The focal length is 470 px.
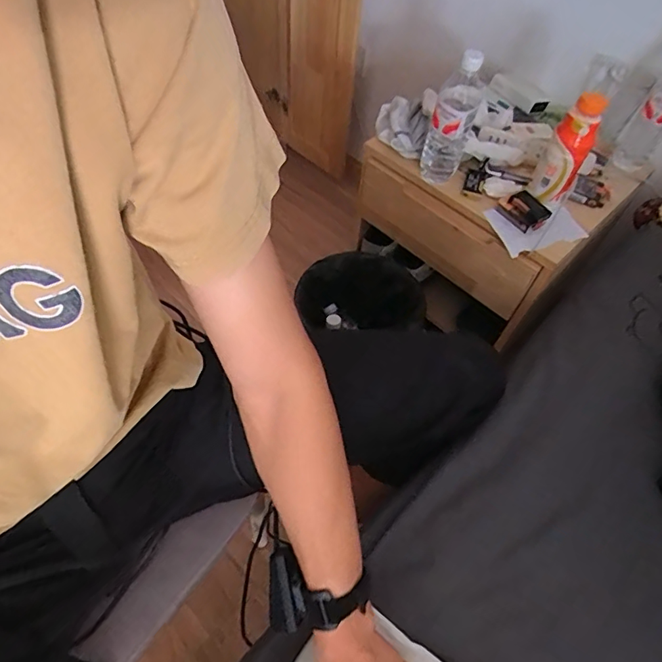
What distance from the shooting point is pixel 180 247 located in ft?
0.960

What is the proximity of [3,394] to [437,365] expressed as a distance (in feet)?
1.561

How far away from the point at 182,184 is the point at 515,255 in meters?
0.675

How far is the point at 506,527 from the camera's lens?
58.7cm

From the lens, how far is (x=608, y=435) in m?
0.668

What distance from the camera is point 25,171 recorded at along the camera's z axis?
0.202 metres

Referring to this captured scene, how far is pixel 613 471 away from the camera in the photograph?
25.32 inches

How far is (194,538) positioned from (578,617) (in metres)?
0.448

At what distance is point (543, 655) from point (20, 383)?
569mm

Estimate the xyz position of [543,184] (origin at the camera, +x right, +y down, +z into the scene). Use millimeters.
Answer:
(382, -263, 849)

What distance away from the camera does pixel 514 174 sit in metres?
0.892

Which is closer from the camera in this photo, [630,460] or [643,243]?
[630,460]

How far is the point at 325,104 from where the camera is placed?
4.963 feet

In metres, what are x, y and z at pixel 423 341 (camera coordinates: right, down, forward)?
(0.123, 0.013, 0.626)

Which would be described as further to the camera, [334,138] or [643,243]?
[334,138]

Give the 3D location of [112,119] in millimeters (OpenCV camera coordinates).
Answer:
(-100, -97, 217)

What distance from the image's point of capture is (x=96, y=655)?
1.557 feet

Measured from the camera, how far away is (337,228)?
5.096 feet

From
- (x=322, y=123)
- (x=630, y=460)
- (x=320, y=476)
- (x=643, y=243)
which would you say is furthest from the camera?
(x=322, y=123)

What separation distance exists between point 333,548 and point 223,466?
175mm

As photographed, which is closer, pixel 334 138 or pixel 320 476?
pixel 320 476

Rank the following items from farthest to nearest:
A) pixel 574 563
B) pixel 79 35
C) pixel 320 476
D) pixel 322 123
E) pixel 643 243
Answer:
pixel 322 123 > pixel 643 243 > pixel 574 563 > pixel 320 476 > pixel 79 35

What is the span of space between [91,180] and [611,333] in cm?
77.8
